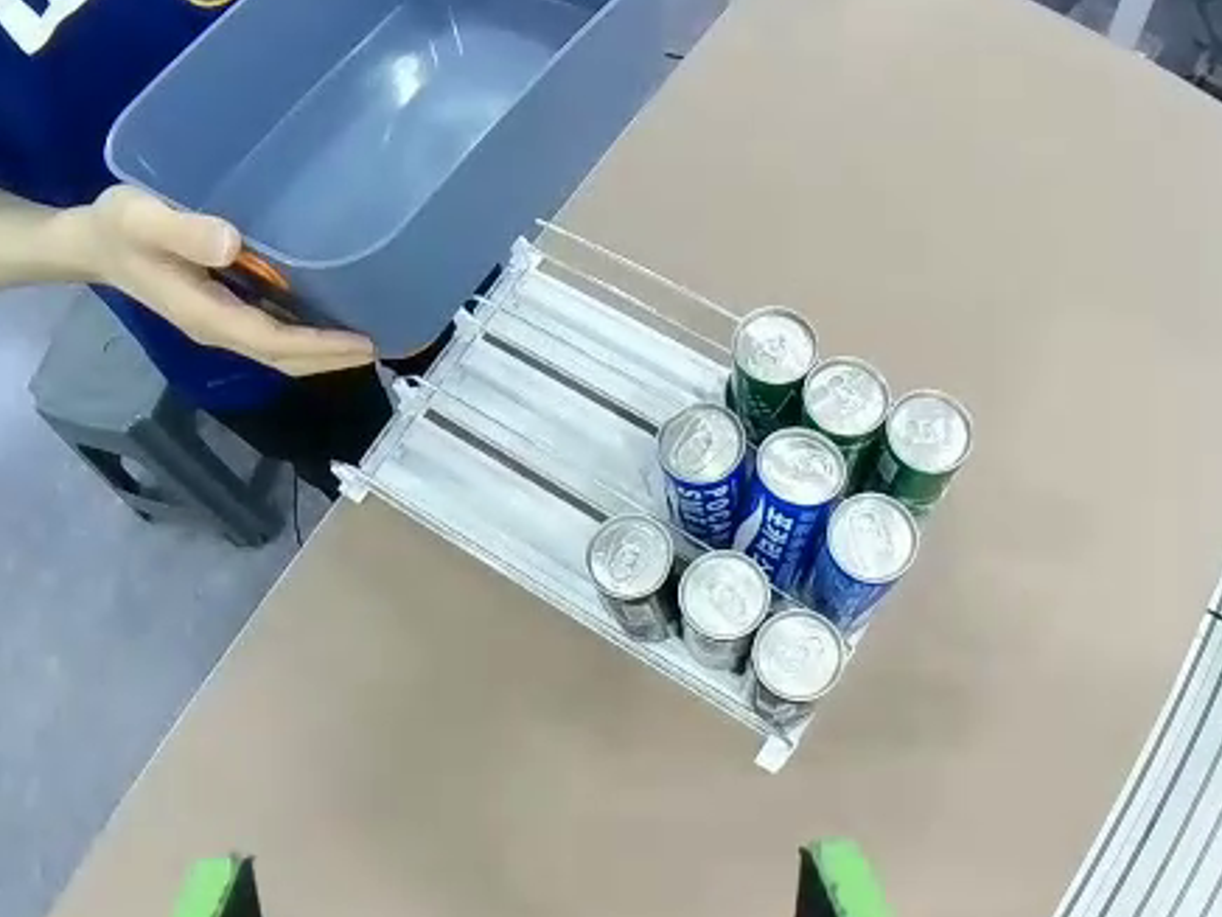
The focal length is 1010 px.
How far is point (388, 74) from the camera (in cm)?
57.3
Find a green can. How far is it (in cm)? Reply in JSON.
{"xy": [923, 458], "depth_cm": 54.6}
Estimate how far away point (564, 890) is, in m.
0.649
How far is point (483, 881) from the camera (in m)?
0.659
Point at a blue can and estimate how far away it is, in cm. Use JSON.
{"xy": [873, 537], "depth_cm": 53.7}
